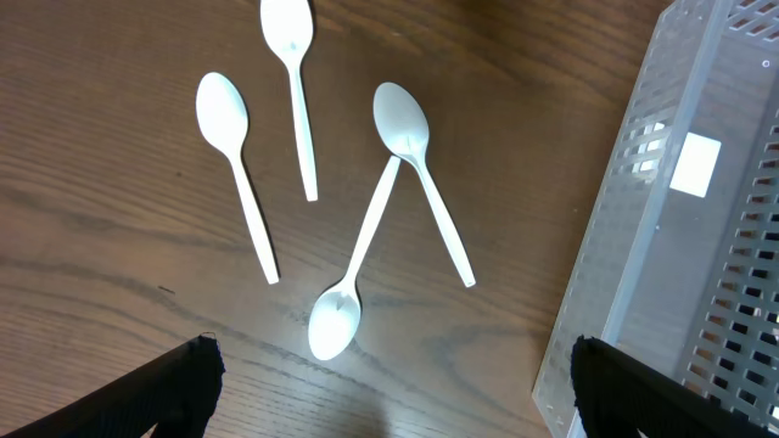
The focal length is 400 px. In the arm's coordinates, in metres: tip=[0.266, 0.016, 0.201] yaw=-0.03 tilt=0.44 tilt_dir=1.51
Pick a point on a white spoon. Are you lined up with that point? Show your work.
White spoon: at (223, 121)
Spot straight below the gripper: (385, 259)
Error right in the image ≈ -0.124 m
Error up in the image ≈ 0.104 m
Image right, in the arm's axes = (cos(yaw), sin(yaw)) = (cos(-0.03), sin(-0.03)) = (1.000, -0.030)
Image up, in the arm's axes = (-sin(yaw), cos(yaw)) = (0.030, 1.000)
Move = error right * image right + error up * image up = -0.124 * (1.000, -0.030) + 0.104 * (0.030, 1.000) = (-0.121, 0.108) m
New position = tip + move = (0.266, 0.016) + (-0.121, 0.108) = (0.145, 0.124) m
Length of the move = sqrt((-0.121)^2 + 0.108^2) = 0.162 m
Lined up (within 0.02 m)? 0.162 >= 0.02, so no
